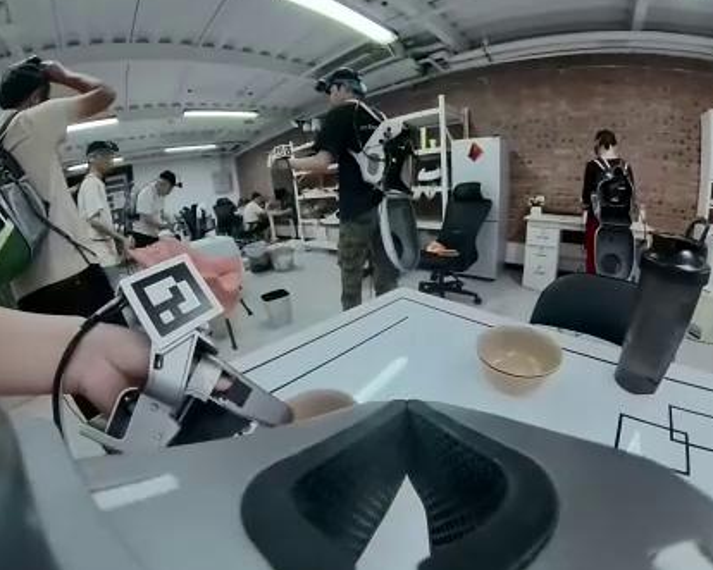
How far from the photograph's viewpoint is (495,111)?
94.03 inches

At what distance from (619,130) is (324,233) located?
463.6cm

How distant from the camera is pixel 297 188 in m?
4.65

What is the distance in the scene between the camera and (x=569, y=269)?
232.0cm

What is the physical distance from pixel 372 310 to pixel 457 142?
2.50 metres

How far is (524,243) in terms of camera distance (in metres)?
2.67

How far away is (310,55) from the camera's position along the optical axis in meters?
2.72

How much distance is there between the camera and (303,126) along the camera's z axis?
3.92m

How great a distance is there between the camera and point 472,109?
2568 mm

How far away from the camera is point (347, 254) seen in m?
1.54

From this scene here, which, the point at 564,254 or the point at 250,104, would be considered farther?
the point at 250,104

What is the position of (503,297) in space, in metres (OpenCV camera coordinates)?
(1.392, 0.130, 2.229)

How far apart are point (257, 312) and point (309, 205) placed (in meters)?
2.75

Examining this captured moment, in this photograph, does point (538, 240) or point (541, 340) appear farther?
point (538, 240)

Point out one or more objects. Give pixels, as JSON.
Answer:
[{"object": "thin black cable", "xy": [59, 372]}]

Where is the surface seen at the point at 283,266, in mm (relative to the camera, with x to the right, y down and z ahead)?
(-1095, -275, 3912)

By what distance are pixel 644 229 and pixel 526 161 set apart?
1.48 meters

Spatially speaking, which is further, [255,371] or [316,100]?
[316,100]
